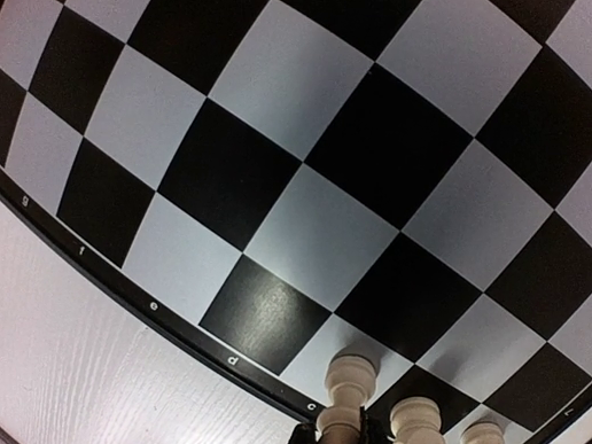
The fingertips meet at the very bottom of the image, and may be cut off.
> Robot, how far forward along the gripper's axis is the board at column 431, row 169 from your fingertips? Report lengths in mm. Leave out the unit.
35
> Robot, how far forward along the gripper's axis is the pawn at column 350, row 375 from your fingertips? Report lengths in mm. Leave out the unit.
22
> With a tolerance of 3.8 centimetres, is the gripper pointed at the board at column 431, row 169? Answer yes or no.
No.
